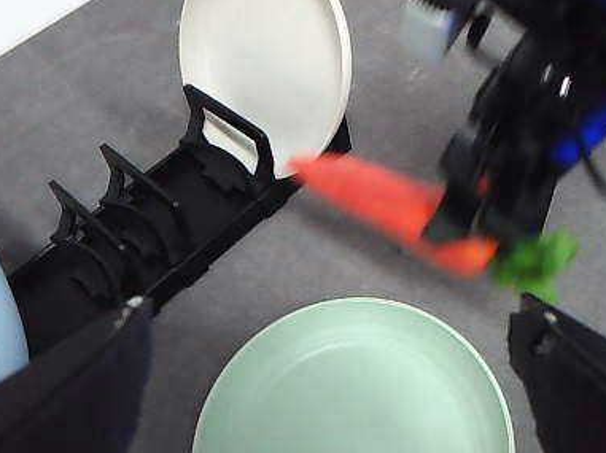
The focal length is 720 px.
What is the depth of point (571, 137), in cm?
35.9
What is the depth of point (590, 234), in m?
0.55
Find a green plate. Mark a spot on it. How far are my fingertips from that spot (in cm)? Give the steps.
Where the fingertips would meet: at (332, 320), depth ≈ 13.3 cm
Green plate: at (355, 434), depth ≈ 47.2 cm
Ahead = object depth - fingertip depth = 47.2 - 13.3 = 33.9 cm
Right of the fingertips ≈ 1.5 cm
Down from the fingertips ≈ 14.3 cm
Straight-line distance = sqrt(ahead^2 + right^2 + down^2) = sqrt(33.9^2 + 1.5^2 + 14.3^2) = 36.8 cm
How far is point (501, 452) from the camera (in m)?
0.44
